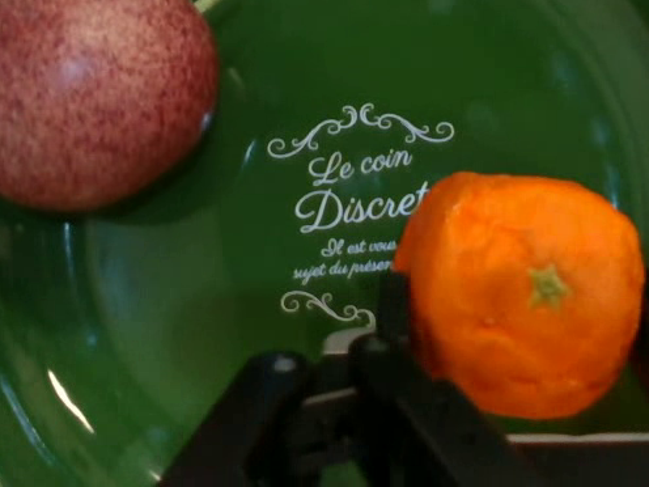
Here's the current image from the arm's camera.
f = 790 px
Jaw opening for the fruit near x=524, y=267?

47 millimeters

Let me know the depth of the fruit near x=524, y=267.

159 millimeters

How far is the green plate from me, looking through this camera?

234 millimeters

